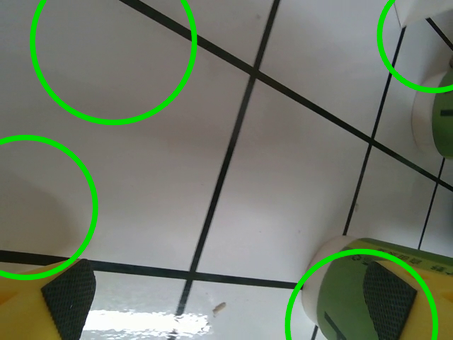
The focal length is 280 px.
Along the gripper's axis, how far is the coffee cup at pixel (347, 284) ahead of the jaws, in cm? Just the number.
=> 3.5
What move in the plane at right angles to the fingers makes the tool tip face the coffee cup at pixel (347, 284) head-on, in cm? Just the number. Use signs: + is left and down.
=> -6.2, 4.4
